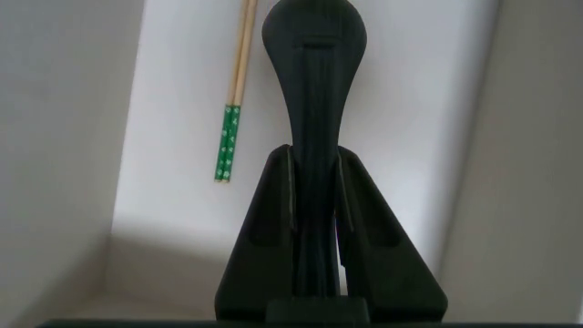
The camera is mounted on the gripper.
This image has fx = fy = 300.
1. Find the distance between the chopsticks at (235, 91) and the camera. Tell me briefly.
Around 279 mm.
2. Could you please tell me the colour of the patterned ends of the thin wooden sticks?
Green with a pale pattern
3. Q: distance between point (50, 302) and the chopsticks at (235, 91)? Tell me briefly.
Roughly 234 mm in a straight line.
4. please estimate depth for point (101, 186)
Tell me briefly.
Close to 270 mm.
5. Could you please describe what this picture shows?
A black gripper with a dark, round-ended object between its fingers is above a pale container holding thin wooden chopsticks with green patterned ends.
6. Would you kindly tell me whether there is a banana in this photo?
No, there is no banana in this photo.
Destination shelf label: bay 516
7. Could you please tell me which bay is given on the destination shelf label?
The destination shelf label gives bay 516.
